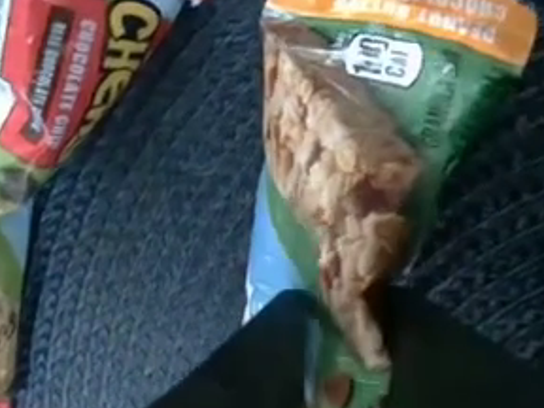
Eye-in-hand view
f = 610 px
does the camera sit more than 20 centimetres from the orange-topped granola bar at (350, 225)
No.
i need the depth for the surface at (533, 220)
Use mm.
103
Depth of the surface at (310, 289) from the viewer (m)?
0.098
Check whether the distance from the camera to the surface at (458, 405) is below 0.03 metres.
No.
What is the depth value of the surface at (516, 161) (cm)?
10.2
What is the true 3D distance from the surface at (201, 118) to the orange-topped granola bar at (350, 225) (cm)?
4.6
